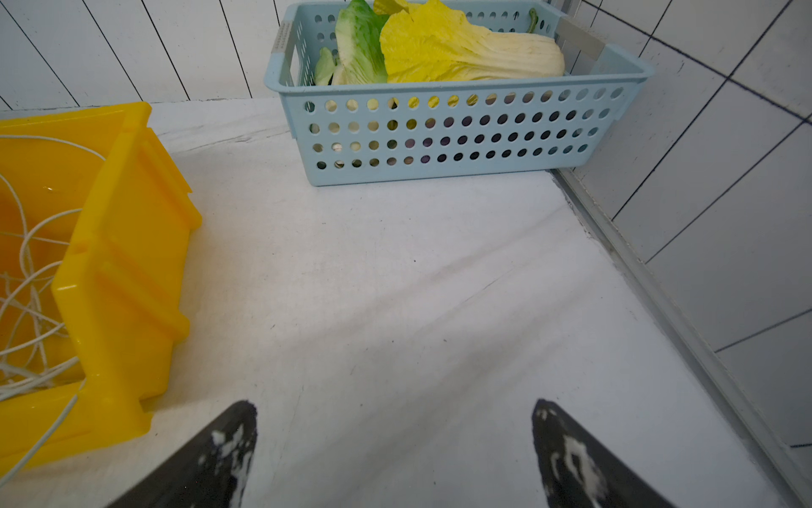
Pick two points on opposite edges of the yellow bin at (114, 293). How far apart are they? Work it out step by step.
Real size: about 18.4 cm
Edges: (100, 108), (100, 446)
Apparent size = 446 - 108 = 338 px
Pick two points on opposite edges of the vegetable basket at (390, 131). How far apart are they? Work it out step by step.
Real size: about 27.5 cm
Edges: (279, 94), (639, 89)
Apparent size = sqrt((639 - 279)^2 + (94 - 89)^2) = 360 px
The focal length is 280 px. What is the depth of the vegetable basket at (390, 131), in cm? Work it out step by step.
Distance = focal length * real size / apparent size = 280 * 27.5 / 360 = 21.4 cm
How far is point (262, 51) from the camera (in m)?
0.341
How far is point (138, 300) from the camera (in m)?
0.135
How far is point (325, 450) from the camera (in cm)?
14.1
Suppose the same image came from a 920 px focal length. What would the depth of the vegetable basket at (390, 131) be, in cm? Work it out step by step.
Distance = focal length * real size / apparent size = 920 * 27.5 / 360 = 70.3 cm
